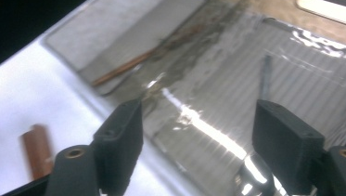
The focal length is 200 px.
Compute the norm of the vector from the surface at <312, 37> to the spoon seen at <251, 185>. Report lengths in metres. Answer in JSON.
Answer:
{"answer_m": 0.216}
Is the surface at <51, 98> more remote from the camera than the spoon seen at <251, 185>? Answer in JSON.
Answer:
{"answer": true}
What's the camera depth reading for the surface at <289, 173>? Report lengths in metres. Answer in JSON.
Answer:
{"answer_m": 0.072}
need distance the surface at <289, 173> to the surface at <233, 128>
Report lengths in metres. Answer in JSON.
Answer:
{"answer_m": 0.162}
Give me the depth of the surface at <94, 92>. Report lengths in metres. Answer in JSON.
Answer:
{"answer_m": 0.307}
